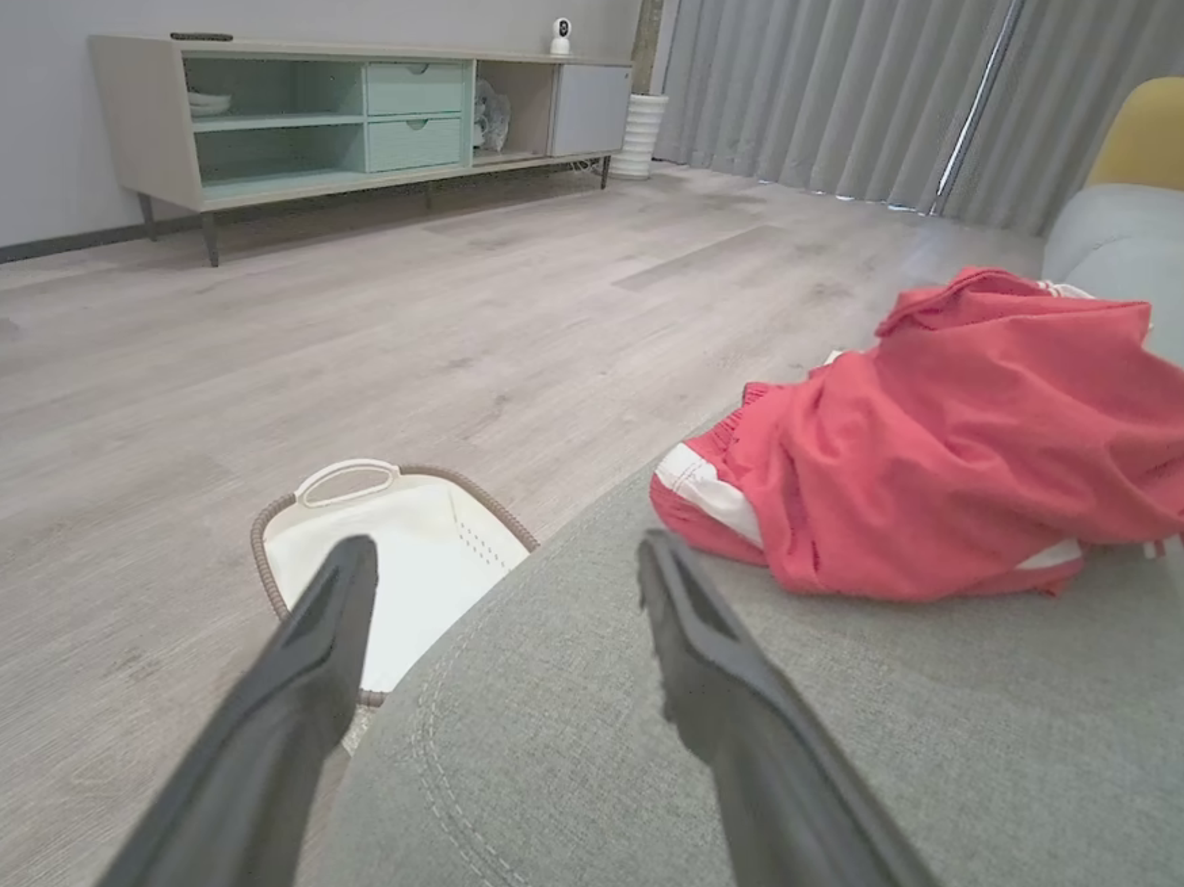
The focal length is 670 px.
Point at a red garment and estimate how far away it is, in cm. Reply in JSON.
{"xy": [988, 444], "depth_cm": 25.1}
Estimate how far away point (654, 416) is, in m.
1.21
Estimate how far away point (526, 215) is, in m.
2.46
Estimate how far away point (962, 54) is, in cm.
284.0
